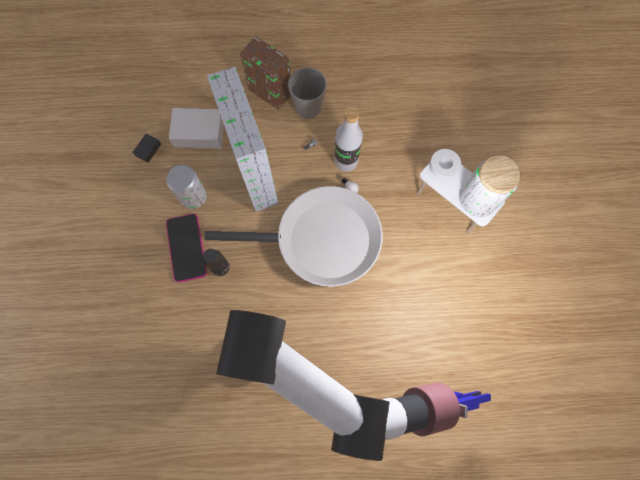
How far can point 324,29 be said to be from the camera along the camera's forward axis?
4.470 feet

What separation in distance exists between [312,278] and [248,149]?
35.2 cm

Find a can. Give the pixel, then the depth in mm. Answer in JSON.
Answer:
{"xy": [186, 186], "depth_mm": 1109}

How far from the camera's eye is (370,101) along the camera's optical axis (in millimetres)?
1303

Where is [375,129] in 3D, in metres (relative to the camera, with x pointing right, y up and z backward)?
(0.141, 0.281, -1.281)

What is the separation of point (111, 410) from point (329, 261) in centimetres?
58.1

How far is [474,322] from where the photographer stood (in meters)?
1.15

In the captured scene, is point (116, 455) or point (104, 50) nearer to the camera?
point (116, 455)

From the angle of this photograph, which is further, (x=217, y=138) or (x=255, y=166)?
(x=217, y=138)

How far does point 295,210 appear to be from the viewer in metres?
1.20

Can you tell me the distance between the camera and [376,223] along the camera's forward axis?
1175mm

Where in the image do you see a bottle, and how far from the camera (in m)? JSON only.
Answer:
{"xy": [216, 262], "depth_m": 1.088}

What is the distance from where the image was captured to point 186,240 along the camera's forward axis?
1193mm

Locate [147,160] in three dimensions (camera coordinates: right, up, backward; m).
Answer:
(-0.427, 0.197, -1.245)

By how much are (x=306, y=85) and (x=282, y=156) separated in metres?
0.19

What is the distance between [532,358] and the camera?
3.699 ft

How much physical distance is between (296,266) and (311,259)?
0.04 m

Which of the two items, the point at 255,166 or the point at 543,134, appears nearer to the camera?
the point at 255,166

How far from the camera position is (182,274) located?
1171 mm
